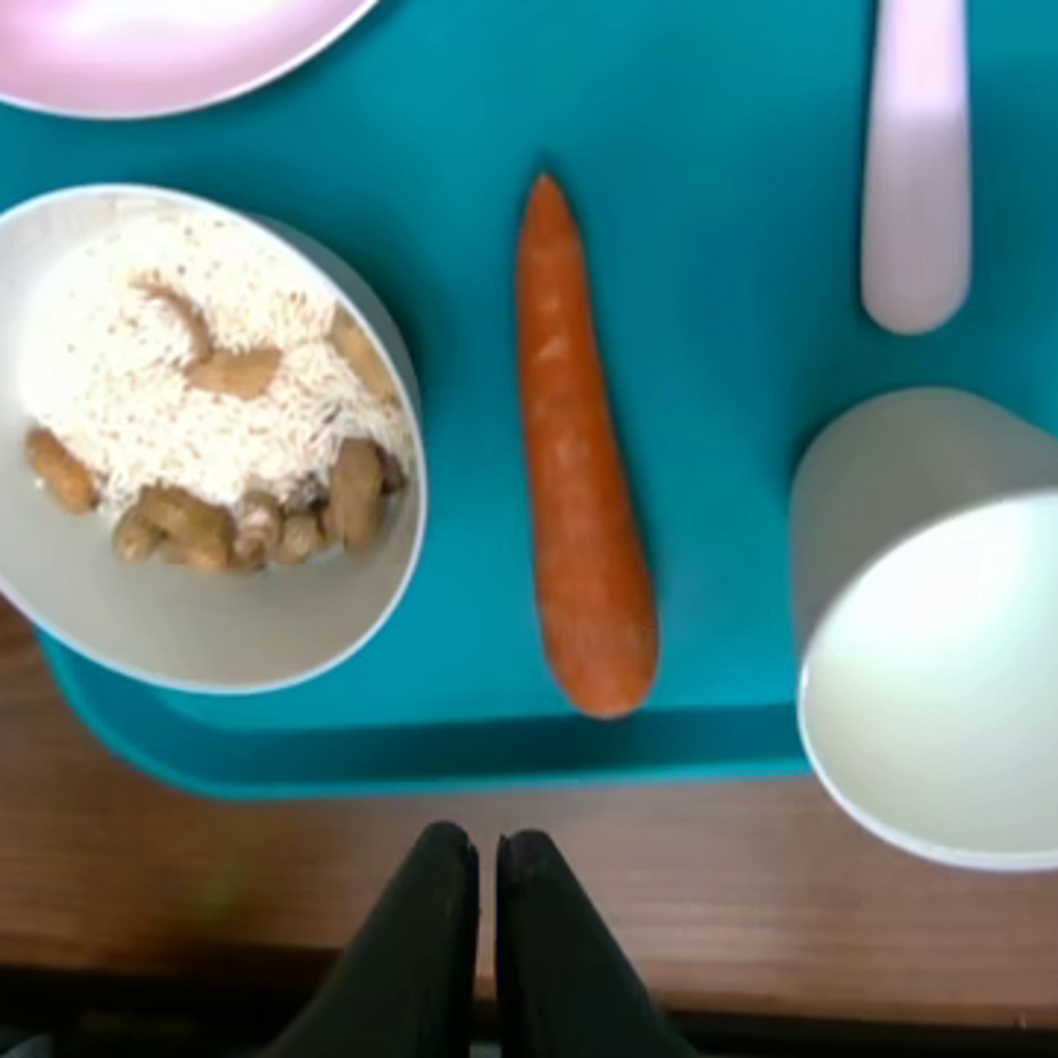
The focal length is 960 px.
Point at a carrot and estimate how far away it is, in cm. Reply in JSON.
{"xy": [592, 568], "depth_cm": 23.0}
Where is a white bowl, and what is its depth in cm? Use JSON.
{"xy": [195, 630], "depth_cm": 24.6}
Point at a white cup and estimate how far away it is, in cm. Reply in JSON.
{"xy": [1050, 642], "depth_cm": 19.6}
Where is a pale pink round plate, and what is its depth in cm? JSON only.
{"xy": [63, 57], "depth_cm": 20.9}
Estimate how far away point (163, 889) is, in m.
0.351
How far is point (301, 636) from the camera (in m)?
0.238
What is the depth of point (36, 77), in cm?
20.7
